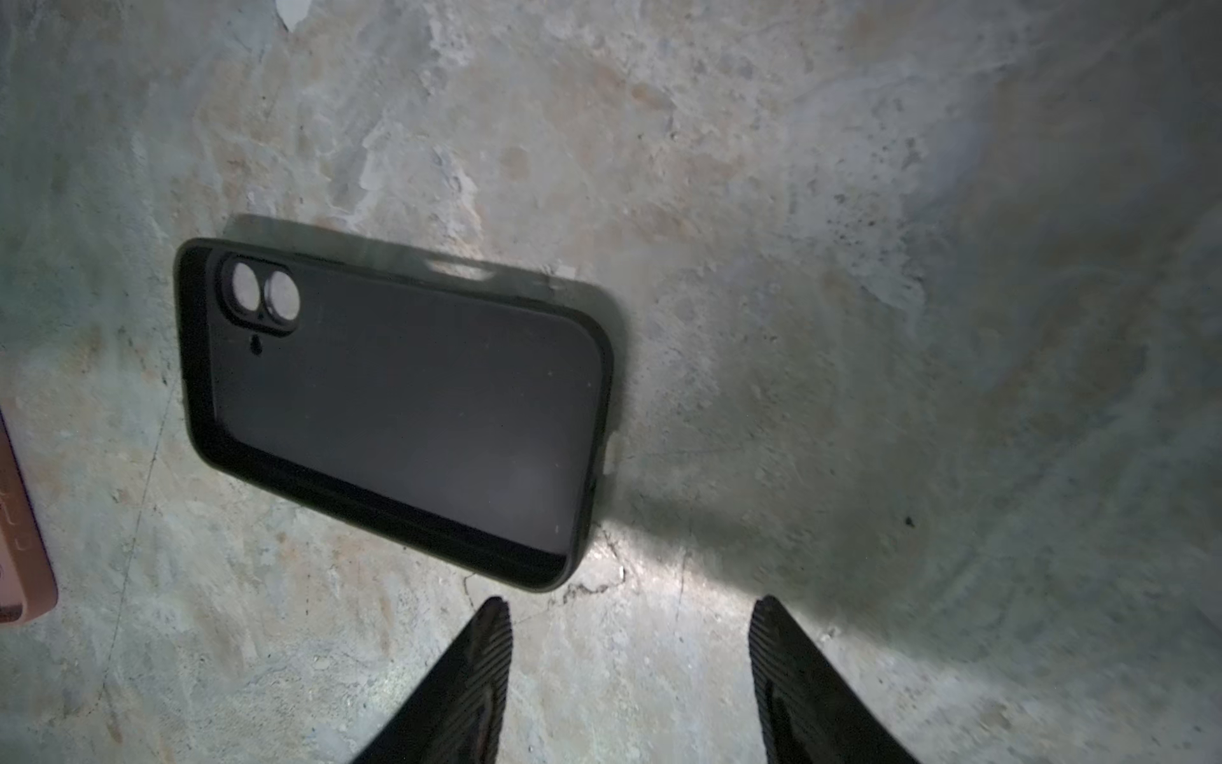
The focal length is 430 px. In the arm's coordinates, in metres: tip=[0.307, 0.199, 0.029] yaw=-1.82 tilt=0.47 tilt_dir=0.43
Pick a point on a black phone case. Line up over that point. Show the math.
Black phone case: at (414, 409)
Spot straight below the gripper: (650, 563)
Error right in the image ~ -0.074 m
Error up in the image ~ 0.037 m
Image right, in the arm's axes = (cos(yaw), sin(yaw)) = (cos(-1.82), sin(-1.82)) = (-0.247, -0.969)
Image up, in the arm's axes = (-sin(yaw), cos(yaw)) = (0.969, -0.247)
Move = error right * image right + error up * image up = -0.074 * (-0.247, -0.969) + 0.037 * (0.969, -0.247) = (0.054, 0.063) m
New position = tip + move = (0.307, 0.199) + (0.054, 0.063) = (0.361, 0.262) m
Length of the move = sqrt(0.054**2 + 0.063**2) = 0.083 m
Already lined up (within 0.02 m)? 0.083 >= 0.02, so no
